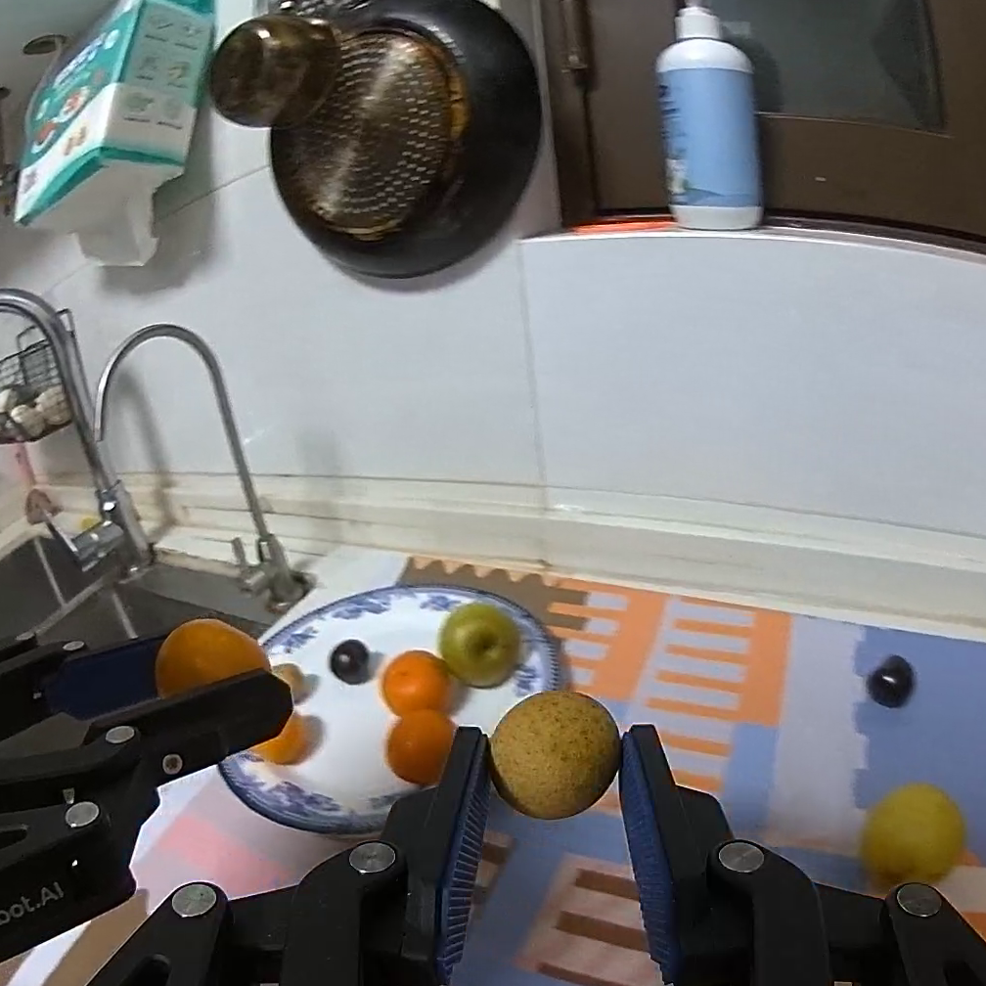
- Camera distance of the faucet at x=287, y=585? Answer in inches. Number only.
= 19.3
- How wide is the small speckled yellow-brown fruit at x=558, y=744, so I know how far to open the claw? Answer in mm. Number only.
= 24
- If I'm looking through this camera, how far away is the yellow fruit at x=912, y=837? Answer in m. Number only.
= 0.198
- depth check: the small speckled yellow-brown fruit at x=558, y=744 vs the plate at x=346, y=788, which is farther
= plate
